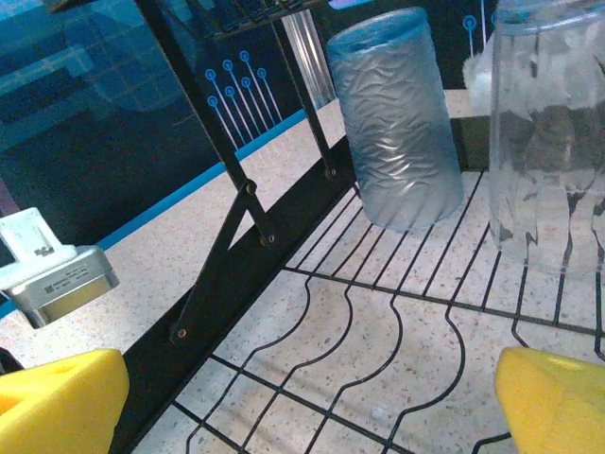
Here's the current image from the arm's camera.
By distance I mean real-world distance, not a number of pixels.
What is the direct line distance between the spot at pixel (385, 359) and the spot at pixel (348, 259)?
Around 11 centimeters, point to point.
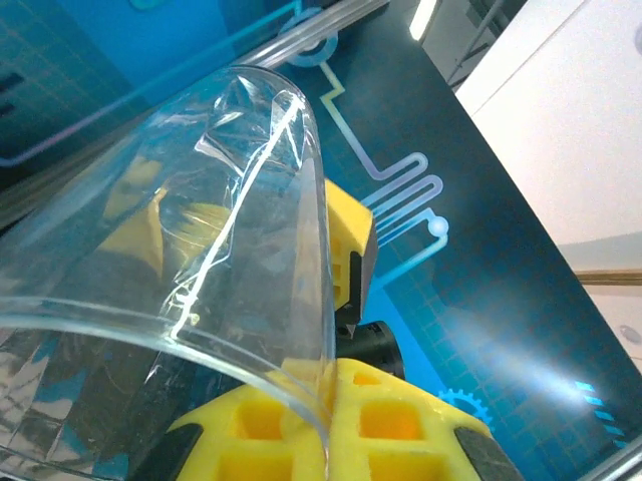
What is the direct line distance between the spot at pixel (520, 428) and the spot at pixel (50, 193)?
Around 99 centimeters, point to point.
